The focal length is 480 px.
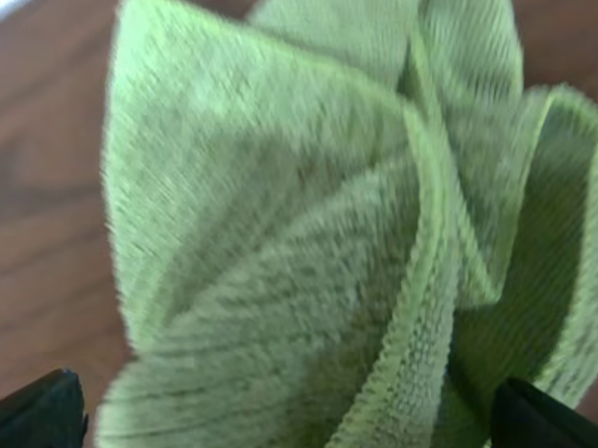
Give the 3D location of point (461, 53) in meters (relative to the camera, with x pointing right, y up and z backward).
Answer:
(0.047, 0.049, -0.141)

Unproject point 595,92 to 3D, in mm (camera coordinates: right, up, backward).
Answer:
(84, 37, -139)

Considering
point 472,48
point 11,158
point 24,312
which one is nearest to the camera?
point 472,48

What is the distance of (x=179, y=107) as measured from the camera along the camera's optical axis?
0.156 m

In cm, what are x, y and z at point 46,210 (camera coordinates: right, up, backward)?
(-9.3, 0.5, -17.4)

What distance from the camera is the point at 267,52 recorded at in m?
0.150

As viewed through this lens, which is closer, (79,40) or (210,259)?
(210,259)

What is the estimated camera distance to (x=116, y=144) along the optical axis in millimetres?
158

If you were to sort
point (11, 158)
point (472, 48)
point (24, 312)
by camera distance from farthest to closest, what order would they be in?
point (11, 158)
point (24, 312)
point (472, 48)

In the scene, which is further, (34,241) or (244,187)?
(34,241)

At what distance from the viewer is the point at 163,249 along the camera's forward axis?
150mm

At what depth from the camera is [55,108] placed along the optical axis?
188 mm

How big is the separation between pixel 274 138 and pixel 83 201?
76mm

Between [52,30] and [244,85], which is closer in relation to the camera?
[244,85]

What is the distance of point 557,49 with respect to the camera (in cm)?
14.6

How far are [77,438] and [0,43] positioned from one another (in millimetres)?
189

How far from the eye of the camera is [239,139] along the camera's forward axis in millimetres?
151

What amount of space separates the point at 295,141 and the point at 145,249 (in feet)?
0.190

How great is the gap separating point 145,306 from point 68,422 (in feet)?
0.202

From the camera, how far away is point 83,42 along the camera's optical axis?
19.4 cm

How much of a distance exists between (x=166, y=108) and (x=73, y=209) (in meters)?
0.052

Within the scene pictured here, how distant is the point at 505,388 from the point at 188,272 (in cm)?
9.3

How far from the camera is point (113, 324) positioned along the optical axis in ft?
0.507
